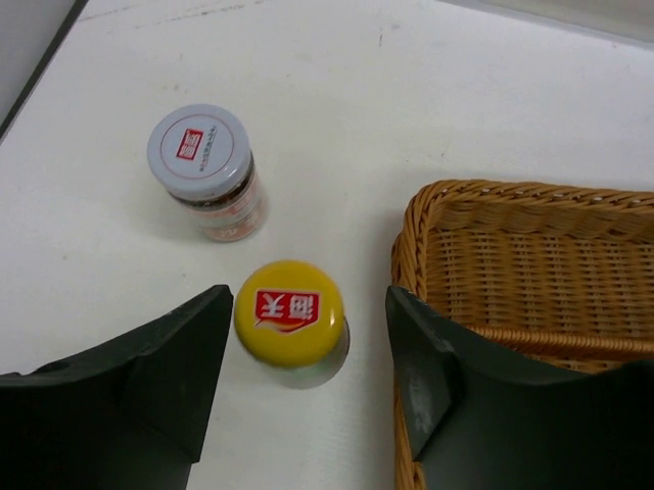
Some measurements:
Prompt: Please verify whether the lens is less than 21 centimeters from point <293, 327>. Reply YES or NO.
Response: YES

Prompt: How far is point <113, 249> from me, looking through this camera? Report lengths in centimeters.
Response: 31.9 centimeters from the camera.

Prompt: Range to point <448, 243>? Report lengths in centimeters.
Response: Depth: 31.5 centimeters.

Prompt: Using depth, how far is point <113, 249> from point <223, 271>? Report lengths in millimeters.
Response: Just about 91 millimeters.

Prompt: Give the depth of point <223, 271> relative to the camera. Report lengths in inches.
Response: 12.4 inches or so.

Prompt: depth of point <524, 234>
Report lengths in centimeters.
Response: Approximately 31.5 centimeters.

